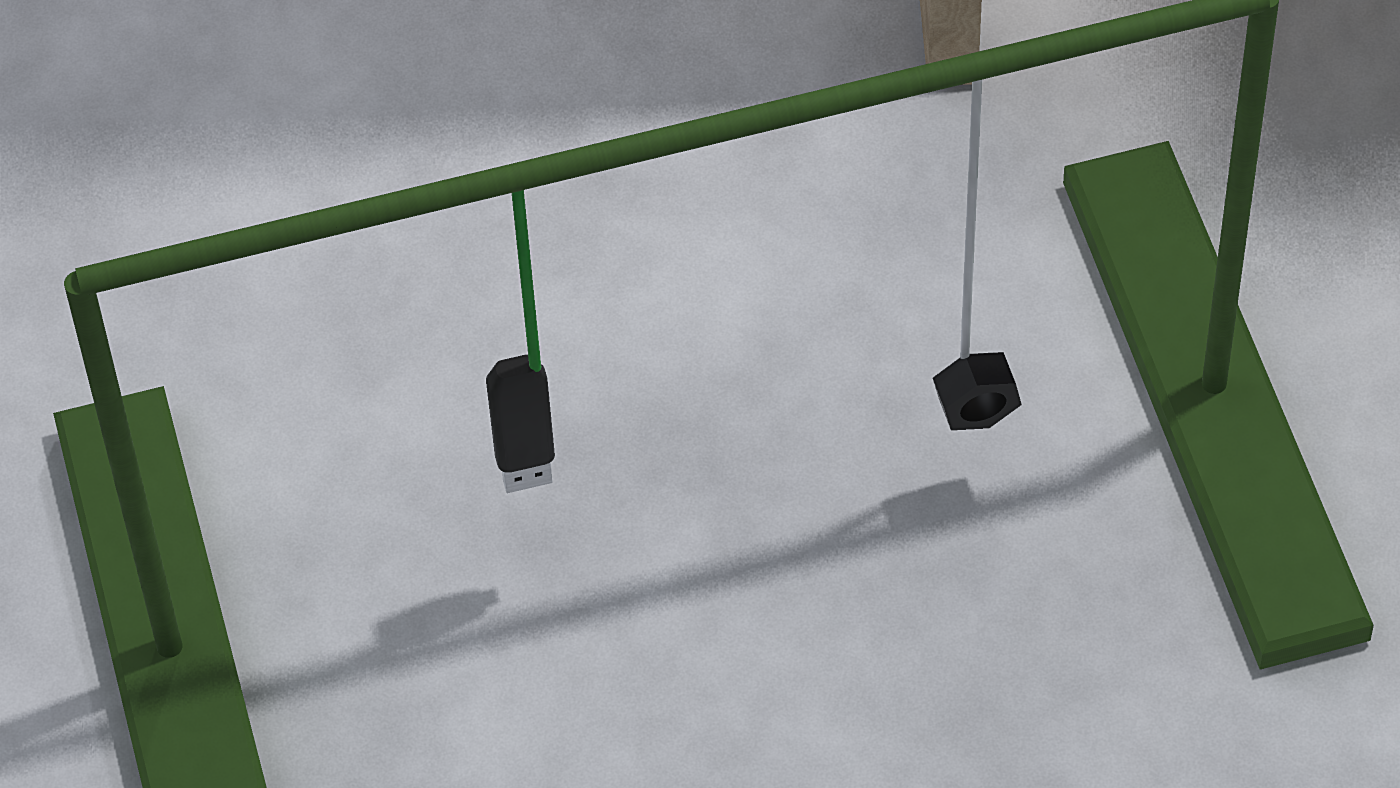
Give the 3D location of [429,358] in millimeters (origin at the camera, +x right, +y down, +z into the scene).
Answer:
(-73, -10, 1189)

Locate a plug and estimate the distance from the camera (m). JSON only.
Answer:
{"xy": [521, 423], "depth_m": 1.083}

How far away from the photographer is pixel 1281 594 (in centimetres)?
112.9

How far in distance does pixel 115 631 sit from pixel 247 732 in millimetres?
46

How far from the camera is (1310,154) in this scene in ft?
4.000

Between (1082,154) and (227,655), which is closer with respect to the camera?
(227,655)

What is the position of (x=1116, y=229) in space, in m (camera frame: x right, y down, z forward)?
(0.112, -0.044, 1.192)

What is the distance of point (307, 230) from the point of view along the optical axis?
3.265 feet

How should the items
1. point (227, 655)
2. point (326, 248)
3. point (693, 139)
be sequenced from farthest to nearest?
point (326, 248)
point (227, 655)
point (693, 139)

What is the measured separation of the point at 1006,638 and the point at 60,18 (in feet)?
1.092

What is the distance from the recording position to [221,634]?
1.130 meters

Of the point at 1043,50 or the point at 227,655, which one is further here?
the point at 227,655

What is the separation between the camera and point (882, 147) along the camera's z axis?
122.4 centimetres

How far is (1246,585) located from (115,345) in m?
0.311

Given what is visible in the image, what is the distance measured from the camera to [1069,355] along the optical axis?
1.185 metres

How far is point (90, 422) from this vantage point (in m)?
1.166

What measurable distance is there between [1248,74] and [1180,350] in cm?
13.8

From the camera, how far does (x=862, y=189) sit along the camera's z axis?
1.216 m
